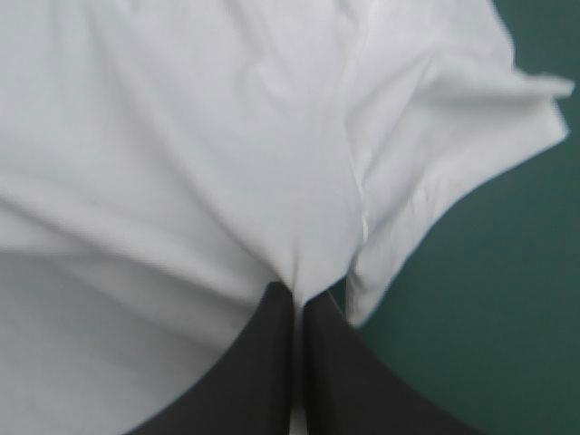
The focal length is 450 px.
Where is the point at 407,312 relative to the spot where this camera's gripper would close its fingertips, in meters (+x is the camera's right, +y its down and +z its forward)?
(0.074, 0.041, 0.163)

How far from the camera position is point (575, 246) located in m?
0.28

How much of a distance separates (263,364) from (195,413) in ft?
0.06

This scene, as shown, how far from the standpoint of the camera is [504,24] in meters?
0.28

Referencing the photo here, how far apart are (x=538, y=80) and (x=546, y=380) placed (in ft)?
0.60

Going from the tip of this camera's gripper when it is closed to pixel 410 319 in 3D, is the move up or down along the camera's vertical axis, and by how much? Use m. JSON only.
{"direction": "down", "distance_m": 0.046}

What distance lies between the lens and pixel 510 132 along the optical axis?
0.28 meters

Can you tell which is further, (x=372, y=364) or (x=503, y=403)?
(x=503, y=403)

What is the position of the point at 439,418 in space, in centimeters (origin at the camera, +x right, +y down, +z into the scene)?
(2.1, 3.1, 6.3)

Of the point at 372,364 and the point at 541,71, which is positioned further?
the point at 541,71

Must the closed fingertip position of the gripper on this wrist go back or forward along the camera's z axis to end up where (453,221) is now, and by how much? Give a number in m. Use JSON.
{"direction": "forward", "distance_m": 0.161}

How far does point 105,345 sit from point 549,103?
32.0cm

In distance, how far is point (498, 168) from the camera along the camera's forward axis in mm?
280

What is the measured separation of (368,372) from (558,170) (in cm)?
25.6

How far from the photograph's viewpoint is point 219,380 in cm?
7.5

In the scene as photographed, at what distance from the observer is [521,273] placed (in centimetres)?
27.9

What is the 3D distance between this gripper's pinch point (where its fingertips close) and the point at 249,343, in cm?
3.7

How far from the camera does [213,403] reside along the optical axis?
0.07 m

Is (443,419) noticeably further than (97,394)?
No

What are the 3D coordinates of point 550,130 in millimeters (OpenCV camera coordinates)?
(161, -40, 279)

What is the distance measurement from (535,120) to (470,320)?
130 mm

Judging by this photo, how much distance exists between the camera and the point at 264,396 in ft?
0.23

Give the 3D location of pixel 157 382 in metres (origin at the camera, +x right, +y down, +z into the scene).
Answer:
(-0.084, 0.119, 0.289)

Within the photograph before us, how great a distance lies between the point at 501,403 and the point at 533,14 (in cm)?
24.1

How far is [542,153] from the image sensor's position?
280 mm
